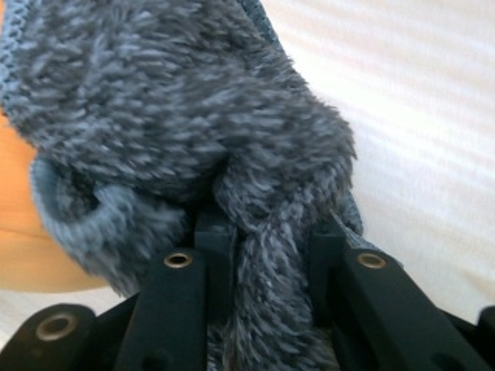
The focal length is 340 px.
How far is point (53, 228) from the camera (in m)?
0.08
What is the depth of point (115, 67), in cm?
7.4
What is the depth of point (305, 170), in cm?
7.9
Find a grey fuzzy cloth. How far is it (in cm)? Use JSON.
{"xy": [153, 95], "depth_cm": 7.5}
